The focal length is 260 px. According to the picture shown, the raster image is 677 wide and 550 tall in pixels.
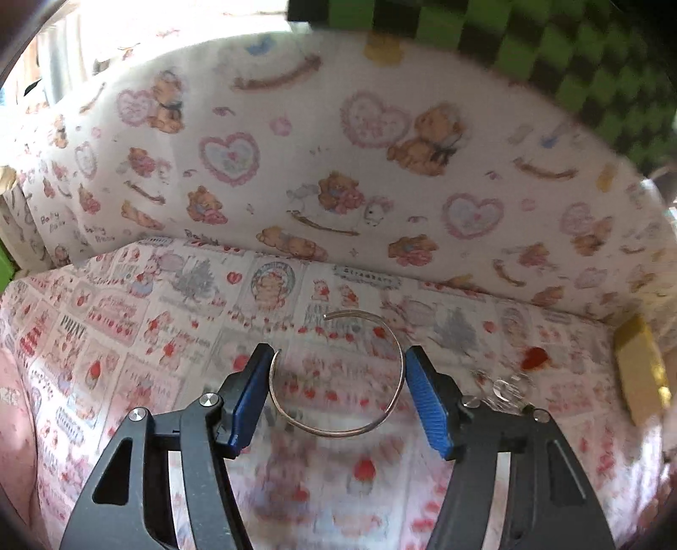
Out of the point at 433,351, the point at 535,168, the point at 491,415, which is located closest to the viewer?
the point at 491,415

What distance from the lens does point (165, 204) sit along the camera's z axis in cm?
14.7

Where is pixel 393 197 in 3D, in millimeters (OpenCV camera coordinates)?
(29, -43, 125)

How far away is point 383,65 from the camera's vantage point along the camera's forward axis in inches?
2.86

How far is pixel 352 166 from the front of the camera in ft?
0.37

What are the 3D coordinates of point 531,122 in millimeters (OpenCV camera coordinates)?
(86, -71, 74)

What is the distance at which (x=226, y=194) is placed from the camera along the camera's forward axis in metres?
0.14

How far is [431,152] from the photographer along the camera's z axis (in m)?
0.10

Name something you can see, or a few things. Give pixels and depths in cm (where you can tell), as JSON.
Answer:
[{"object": "gold box", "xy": [639, 377]}, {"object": "thin silver bangle", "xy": [339, 372]}, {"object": "table", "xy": [127, 339], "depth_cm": 12.5}]

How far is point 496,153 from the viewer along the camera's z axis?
0.305 ft

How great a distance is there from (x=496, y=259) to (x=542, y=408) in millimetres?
112

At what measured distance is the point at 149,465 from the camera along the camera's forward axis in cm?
4.5

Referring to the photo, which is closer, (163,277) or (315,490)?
(315,490)

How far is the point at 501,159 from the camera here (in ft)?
0.31

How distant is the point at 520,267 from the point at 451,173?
0.302ft

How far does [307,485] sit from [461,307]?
0.14m

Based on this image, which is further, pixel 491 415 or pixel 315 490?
pixel 315 490

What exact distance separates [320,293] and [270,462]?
3.95 inches
